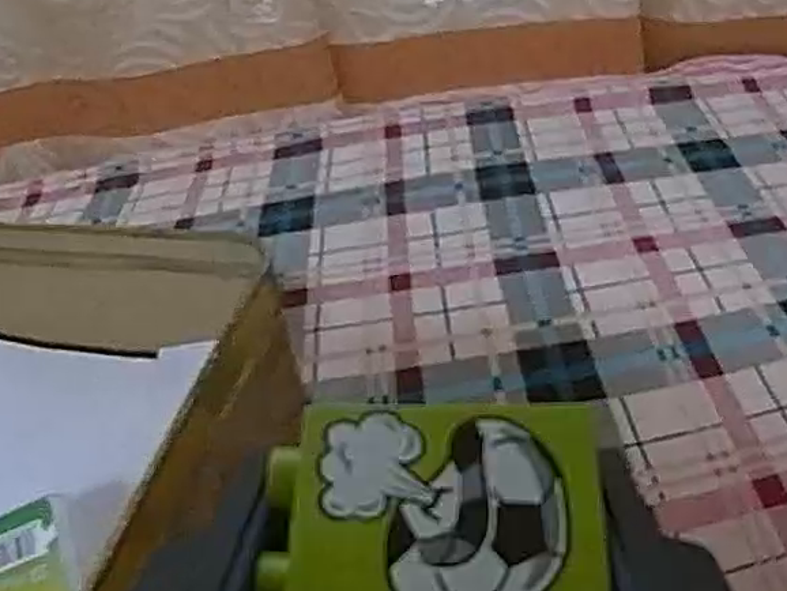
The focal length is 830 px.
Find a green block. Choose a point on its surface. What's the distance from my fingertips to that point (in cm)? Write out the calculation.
Where the fingertips would meet: pixel (427, 479), depth ≈ 13.1 cm
Green block: pixel (441, 564), depth ≈ 9.2 cm
Forward = object depth − fingertip depth = 9.2 − 13.1 = -3.9 cm
Right of the fingertips ≈ 0.2 cm
Down from the fingertips ≈ 0.0 cm
Straight-line distance = √(forward² + right² + down²) = √((-3.9)² + 0.2² + 0.0²) = 3.9 cm
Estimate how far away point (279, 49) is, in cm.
36.8
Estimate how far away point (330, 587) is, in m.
0.089
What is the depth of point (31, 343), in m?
0.246
